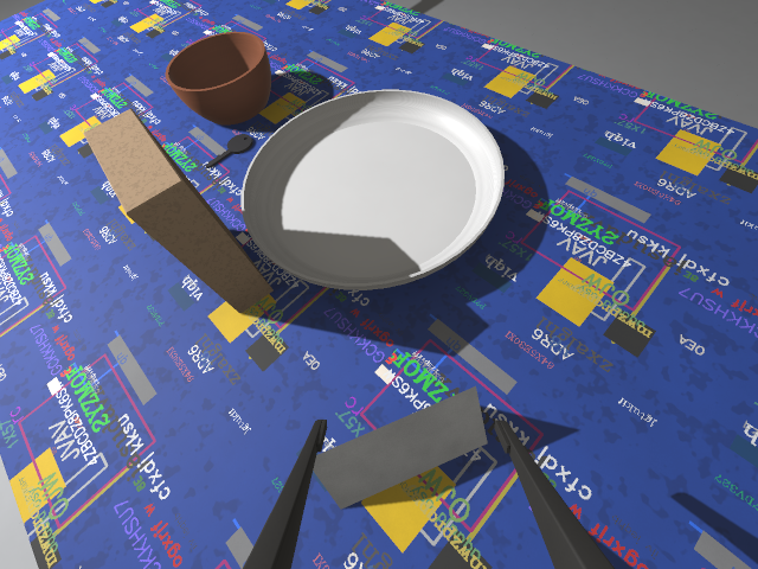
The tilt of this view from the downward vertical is 29°.
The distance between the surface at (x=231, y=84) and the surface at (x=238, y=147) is 5.9 cm.
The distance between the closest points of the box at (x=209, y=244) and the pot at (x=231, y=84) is 13.8 cm.
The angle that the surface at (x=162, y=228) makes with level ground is 90°.
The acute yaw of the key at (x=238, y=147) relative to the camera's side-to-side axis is 61°.
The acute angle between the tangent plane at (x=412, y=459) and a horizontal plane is 61°.
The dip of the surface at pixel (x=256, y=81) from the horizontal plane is 84°.
